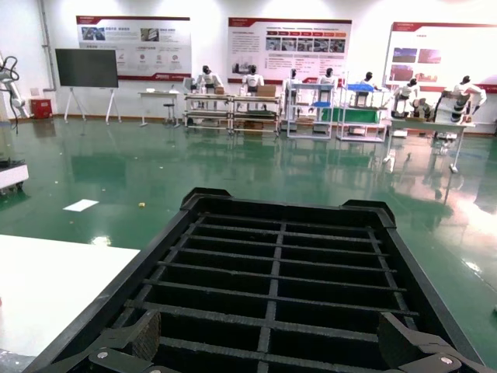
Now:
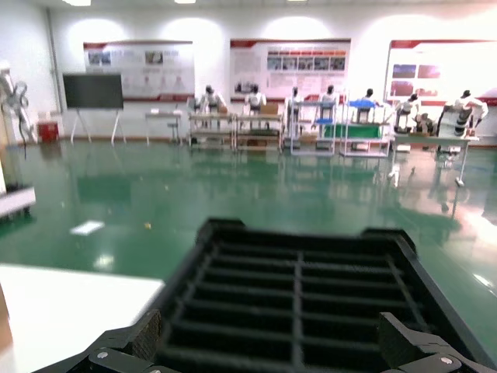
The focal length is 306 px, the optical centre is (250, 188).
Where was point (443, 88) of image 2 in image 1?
[442, 73]
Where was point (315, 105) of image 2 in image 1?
[313, 88]
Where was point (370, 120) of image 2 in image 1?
[367, 104]
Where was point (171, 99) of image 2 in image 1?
[167, 78]
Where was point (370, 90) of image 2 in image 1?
[369, 74]
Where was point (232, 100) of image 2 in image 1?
[229, 81]
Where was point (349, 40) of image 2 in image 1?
[349, 22]
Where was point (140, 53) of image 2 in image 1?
[135, 29]
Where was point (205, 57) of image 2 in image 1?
[202, 36]
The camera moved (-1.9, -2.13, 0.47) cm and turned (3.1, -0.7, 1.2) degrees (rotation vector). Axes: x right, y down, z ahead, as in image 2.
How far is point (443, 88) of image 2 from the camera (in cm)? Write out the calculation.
Match in image 1: (442, 73)
Lens distortion: small
With the camera's turn undone = (442, 73) rotated by (-3.1, 0.7, -1.2) degrees = (441, 87)
Parallax in x = 441 - 443 = -2 px, too small to triangulate
Depth by eye ≈ 600.4 cm
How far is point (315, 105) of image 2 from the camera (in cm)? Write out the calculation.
Match in image 1: (313, 88)
Lens distortion: small
With the camera's turn undone = (313, 88) rotated by (-3.1, 0.7, -1.2) degrees = (314, 104)
Parallax in x = 314 - 315 = -1 px, too small to triangulate
Depth by eye ≈ 616.4 cm
